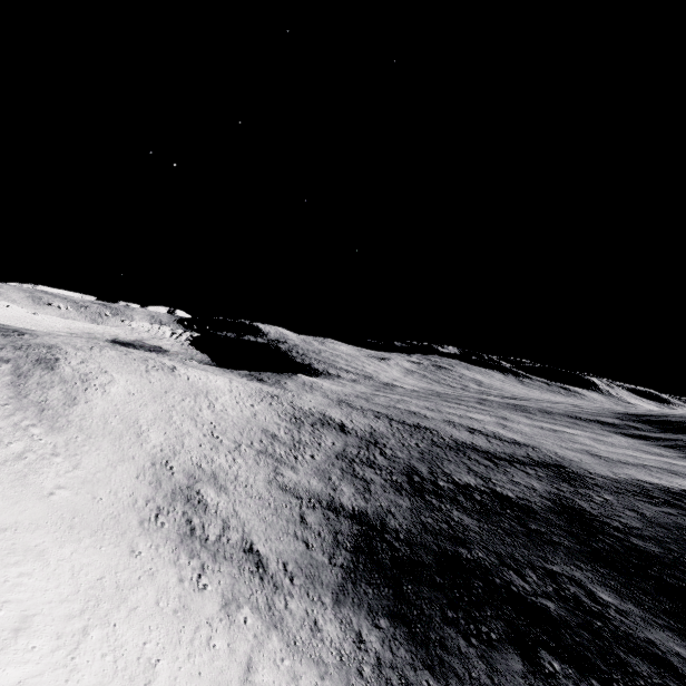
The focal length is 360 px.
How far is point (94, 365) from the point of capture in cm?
5394

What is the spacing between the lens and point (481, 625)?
29.8 metres

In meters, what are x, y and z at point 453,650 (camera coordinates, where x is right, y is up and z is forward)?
(8.70, -24.27, 27.35)

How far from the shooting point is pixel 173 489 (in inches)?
1522

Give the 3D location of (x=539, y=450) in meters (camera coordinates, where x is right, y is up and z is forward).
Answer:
(44.01, -24.49, 78.67)

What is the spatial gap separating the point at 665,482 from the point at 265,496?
71.6 meters

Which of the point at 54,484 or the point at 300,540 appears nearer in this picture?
the point at 54,484

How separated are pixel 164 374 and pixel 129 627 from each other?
47.4 metres

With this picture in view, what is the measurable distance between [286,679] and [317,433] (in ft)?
148

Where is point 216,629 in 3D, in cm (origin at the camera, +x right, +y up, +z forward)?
(-891, -2040, 2492)

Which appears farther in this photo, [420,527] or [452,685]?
[420,527]

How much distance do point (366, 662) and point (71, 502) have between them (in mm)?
27272

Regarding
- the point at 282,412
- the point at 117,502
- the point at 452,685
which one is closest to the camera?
the point at 452,685

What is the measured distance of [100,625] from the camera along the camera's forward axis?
835 inches

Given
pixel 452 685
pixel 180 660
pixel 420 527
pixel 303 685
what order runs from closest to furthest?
pixel 180 660 < pixel 303 685 < pixel 452 685 < pixel 420 527

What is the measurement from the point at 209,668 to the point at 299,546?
16329 millimetres

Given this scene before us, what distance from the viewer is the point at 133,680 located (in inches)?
728

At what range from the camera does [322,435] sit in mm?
66865

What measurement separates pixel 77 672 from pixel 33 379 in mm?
37899

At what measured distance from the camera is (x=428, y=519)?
149 ft

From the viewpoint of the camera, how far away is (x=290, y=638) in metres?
26.5

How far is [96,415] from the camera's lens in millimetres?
43460

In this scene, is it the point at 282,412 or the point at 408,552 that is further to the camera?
the point at 282,412
